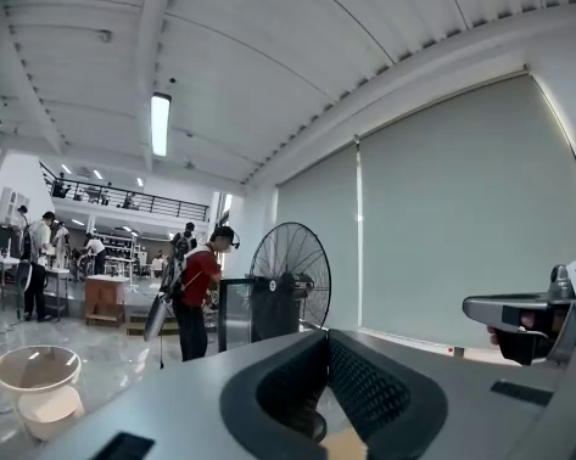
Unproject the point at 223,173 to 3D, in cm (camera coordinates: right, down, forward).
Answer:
(-145.7, -125.4, 410.2)

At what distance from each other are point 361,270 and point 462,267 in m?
0.976

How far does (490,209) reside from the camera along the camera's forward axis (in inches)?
33.50

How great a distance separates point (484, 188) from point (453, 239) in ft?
1.563

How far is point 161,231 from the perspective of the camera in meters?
5.142

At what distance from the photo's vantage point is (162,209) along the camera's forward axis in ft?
16.869

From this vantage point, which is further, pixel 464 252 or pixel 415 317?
pixel 415 317

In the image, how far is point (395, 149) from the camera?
1.641 meters

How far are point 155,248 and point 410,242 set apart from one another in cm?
624.6

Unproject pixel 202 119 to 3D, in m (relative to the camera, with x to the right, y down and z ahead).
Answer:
(-1.299, -1.601, 2.504)

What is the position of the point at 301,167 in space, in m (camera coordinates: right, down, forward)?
(0.198, -1.029, 2.974)

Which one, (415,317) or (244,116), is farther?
(244,116)

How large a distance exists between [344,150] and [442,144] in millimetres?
1279

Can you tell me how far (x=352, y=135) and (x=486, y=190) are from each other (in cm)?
163.6

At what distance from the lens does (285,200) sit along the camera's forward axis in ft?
11.201

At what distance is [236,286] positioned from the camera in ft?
5.405

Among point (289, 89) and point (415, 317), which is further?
point (289, 89)

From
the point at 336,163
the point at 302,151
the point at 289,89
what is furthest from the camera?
the point at 302,151

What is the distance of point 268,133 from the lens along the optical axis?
279.4 centimetres

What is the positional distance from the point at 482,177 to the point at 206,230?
6.342 m

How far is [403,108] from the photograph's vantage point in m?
1.499

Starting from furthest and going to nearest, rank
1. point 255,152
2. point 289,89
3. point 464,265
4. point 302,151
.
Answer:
point 255,152, point 302,151, point 289,89, point 464,265

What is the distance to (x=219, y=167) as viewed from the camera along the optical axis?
12.609 feet
